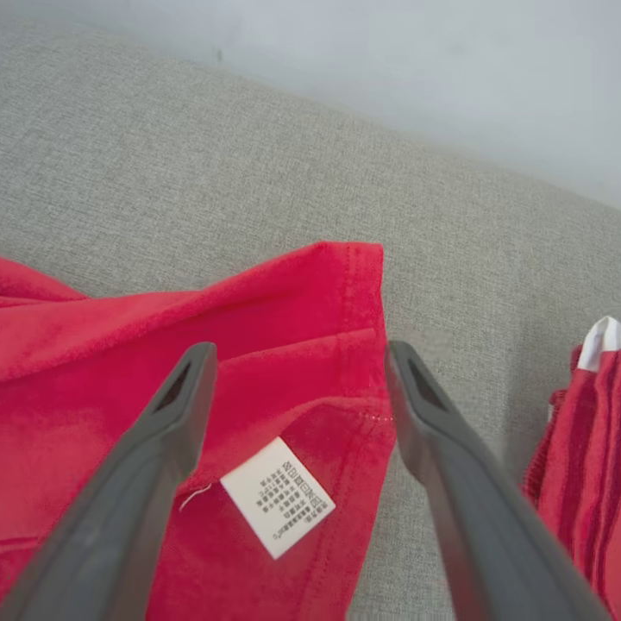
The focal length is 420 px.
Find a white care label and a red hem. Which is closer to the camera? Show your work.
White care label: at (276, 498), depth ≈ 13.5 cm
Red hem: at (357, 329), depth ≈ 18.7 cm
Comparison: 13.5 < 18.7
Closer: white care label
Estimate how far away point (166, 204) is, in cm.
21.2
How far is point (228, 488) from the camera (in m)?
0.137
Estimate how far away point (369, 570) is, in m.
0.167
